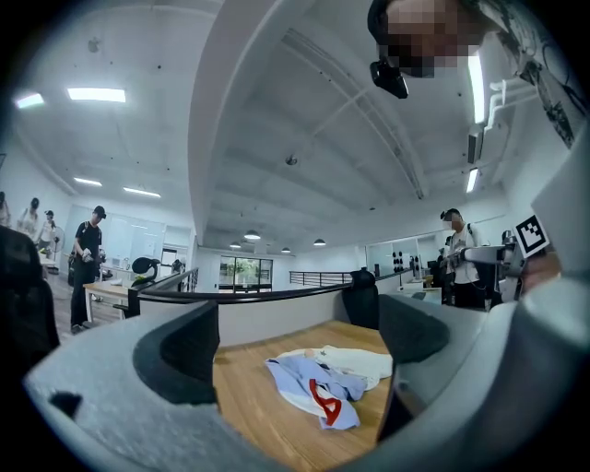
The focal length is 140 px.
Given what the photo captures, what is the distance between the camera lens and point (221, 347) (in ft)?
1.785

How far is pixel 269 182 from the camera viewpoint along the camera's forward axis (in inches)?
148.26

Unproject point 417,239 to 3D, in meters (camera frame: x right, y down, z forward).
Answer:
(4.386, 0.235, 4.325)

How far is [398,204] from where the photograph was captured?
461.1 cm

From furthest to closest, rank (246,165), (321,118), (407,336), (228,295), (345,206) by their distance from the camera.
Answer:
(345,206) > (246,165) > (321,118) > (228,295) > (407,336)

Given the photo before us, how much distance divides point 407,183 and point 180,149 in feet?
20.254

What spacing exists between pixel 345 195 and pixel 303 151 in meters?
2.296

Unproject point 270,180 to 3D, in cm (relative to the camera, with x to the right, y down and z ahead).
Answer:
(-82.1, -147.5, 370.3)

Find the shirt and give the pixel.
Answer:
(323, 388)

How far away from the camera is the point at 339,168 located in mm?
3273

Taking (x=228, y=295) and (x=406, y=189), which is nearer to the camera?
(x=228, y=295)

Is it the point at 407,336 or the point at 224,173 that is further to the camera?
the point at 224,173

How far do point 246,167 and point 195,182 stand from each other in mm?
1968

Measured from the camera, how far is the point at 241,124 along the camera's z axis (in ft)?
6.810

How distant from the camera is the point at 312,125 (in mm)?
2179

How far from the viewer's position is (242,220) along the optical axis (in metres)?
5.823

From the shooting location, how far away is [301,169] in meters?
3.336

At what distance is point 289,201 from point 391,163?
129.50 inches
